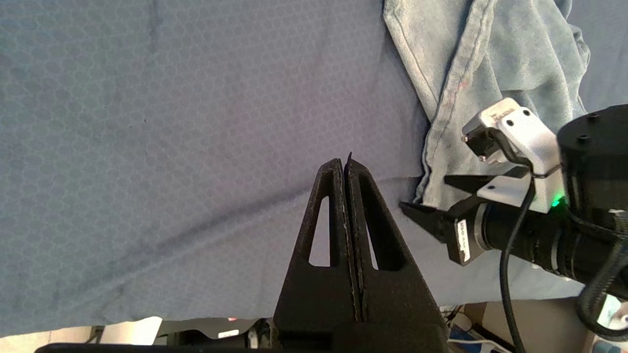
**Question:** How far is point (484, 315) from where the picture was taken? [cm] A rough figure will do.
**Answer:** It's roughly 141 cm from the lens.

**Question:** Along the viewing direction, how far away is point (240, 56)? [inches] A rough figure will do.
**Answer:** Its depth is about 9 in.

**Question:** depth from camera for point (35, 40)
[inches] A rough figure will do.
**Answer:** Approximately 7 in.

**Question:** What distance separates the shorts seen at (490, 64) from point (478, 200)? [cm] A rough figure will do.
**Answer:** It's about 17 cm.

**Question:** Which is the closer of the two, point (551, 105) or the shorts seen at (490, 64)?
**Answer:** It looks like the shorts seen at (490, 64) is nearer.

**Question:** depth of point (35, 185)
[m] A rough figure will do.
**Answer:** Maybe 0.19 m.

